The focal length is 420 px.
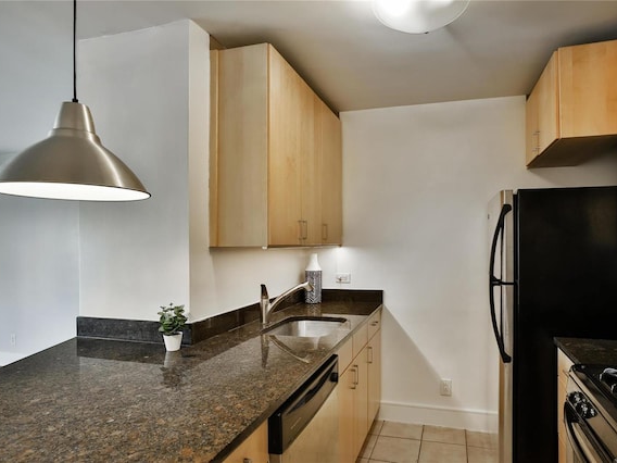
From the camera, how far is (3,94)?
9.76 feet

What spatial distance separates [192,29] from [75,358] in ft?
4.97

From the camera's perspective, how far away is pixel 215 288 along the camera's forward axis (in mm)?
2127

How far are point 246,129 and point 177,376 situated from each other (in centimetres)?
115

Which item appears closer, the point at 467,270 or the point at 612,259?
the point at 612,259

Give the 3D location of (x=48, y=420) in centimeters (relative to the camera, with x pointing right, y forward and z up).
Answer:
(-69, 114, -50)

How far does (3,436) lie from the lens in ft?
3.43

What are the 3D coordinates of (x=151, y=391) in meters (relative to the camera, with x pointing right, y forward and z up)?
(-0.49, 1.34, -0.50)

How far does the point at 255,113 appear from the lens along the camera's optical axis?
2027 millimetres

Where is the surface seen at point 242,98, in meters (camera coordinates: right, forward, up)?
(-0.32, 2.06, 0.64)

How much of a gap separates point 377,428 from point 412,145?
210 centimetres

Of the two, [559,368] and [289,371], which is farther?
[559,368]

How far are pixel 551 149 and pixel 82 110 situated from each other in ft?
7.69

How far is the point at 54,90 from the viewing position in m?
2.87

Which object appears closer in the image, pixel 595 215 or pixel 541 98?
pixel 595 215

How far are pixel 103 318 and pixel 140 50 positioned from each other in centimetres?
129

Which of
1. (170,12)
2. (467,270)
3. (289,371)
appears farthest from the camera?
(467,270)

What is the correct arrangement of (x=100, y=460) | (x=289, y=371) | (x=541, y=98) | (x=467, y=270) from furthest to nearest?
(x=467, y=270), (x=541, y=98), (x=289, y=371), (x=100, y=460)

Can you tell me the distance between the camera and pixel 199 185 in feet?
6.52

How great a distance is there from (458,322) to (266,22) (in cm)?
235

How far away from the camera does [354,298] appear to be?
329cm

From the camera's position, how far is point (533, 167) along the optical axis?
293cm

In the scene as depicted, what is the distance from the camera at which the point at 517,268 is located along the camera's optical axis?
2.13m
